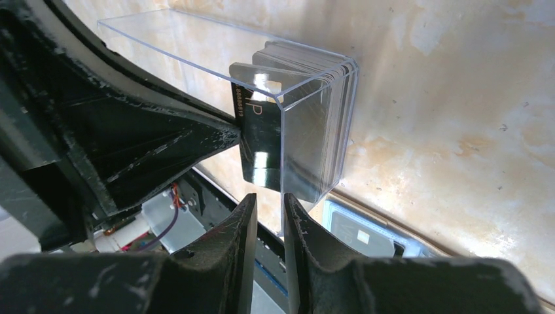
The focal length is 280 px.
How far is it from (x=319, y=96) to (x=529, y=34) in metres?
0.081

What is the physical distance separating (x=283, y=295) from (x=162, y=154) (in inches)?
12.19

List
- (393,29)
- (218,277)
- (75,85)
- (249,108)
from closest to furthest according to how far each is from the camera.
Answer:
(218,277) < (75,85) < (393,29) < (249,108)

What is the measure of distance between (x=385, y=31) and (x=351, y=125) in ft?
0.188

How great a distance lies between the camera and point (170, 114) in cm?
12.8

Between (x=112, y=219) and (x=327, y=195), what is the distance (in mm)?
142

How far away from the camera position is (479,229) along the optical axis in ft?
0.482

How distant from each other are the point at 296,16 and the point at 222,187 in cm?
25.1

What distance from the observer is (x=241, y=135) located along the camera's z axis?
17.0 cm

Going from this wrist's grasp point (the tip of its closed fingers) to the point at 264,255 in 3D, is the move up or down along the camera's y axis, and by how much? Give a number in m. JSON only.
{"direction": "down", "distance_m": 0.107}

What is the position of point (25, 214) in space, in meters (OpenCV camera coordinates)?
(-0.090, 0.020, 0.099)

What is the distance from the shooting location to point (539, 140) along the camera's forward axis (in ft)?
0.366

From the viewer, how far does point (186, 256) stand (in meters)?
0.068

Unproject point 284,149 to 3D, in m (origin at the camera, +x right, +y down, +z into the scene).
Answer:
(0.003, -0.005, 0.139)

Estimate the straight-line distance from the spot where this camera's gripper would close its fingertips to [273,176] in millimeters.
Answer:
26

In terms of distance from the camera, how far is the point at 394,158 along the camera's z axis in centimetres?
16.3

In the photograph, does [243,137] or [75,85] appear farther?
[243,137]

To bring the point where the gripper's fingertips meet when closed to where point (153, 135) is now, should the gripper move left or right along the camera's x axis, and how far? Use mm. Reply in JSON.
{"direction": "left", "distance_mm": 55}

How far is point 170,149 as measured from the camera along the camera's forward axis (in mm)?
143

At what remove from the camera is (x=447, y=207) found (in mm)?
154

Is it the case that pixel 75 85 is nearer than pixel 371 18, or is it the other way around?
pixel 75 85

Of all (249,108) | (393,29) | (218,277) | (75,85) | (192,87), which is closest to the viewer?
(218,277)

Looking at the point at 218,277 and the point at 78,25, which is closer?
the point at 218,277

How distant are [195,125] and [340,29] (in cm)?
9.0

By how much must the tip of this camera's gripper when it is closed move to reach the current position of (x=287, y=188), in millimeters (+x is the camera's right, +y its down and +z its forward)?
(9, -4, 8)

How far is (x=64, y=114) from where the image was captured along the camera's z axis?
0.312 ft

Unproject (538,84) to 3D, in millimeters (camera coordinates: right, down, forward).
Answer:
(97, -28, 104)
